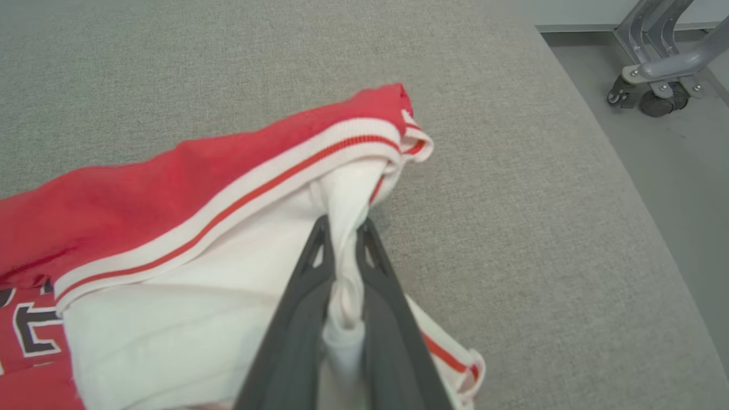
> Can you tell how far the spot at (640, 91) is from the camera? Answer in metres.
0.689
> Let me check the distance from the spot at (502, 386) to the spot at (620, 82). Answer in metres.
0.770
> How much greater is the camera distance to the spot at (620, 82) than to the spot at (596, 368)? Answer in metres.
0.505
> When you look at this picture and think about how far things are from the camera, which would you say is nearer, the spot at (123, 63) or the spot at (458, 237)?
spot at (458, 237)
